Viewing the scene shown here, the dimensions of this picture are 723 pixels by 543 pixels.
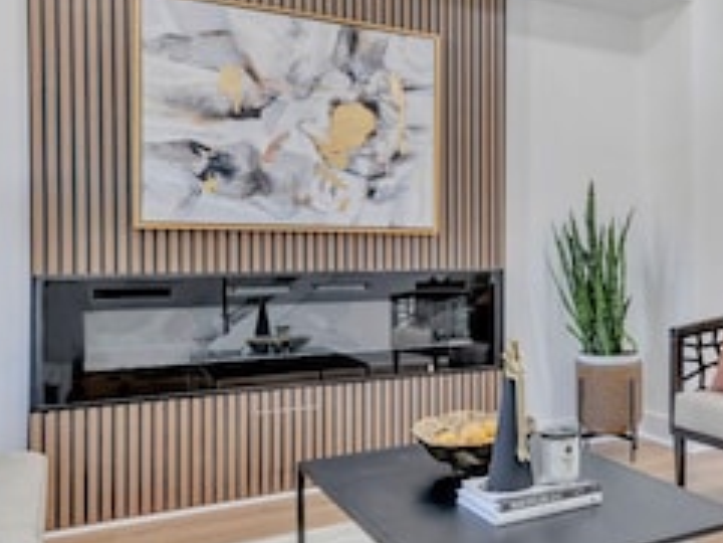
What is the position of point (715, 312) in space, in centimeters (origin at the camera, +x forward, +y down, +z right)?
(412, 22, 185)

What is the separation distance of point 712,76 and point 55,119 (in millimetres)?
2997

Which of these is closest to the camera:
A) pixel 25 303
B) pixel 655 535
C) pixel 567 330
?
pixel 655 535

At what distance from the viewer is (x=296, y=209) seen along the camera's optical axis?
376cm

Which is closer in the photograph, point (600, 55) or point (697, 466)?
point (697, 466)

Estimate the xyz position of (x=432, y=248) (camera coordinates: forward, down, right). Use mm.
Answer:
(3985, -107, 356)

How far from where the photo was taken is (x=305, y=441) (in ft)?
12.5

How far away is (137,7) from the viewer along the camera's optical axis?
11.6ft

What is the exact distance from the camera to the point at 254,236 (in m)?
3.74

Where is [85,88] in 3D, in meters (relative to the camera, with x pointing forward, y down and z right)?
(3.51, -0.69, -0.97)

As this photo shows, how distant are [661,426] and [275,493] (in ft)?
6.42

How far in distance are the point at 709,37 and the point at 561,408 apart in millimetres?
2116

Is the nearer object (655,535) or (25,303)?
(655,535)

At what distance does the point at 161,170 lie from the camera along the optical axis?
3.58m

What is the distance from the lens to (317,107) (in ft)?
12.3

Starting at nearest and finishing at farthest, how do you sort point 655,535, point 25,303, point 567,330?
point 655,535 → point 25,303 → point 567,330

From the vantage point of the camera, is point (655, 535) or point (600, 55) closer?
point (655, 535)

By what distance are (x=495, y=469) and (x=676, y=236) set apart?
8.80 ft

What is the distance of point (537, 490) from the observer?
2016 millimetres

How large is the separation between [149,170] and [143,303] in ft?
1.71

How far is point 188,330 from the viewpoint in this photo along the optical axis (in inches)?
147

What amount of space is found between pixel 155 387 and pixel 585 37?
2.69 m

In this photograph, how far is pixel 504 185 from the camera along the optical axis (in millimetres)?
4126
